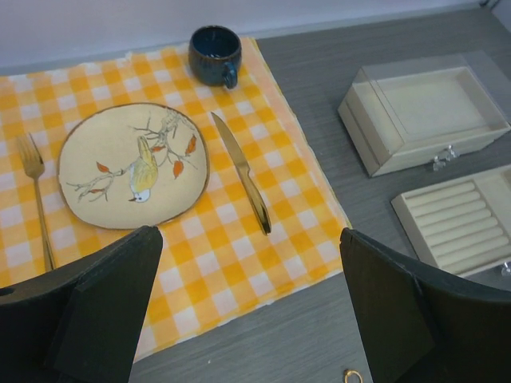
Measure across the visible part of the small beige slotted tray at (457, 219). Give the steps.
Actual size ~ 13.9 cm
Edges: (450, 181), (475, 273)
Size in the image = sqrt((475 - 450)**2 + (273 - 181)**2) = 95 px
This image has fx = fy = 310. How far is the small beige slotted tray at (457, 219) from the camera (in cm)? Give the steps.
Distance from the camera = focal length * actual size / size in the image = 310 * 13.9 / 95 = 45.4 cm
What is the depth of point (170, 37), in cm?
55.3
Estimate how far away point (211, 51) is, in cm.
52.1
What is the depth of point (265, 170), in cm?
46.6
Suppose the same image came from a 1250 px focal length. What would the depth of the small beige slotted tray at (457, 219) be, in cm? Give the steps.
Distance from the camera = focal length * actual size / size in the image = 1250 * 13.9 / 95 = 182.9 cm
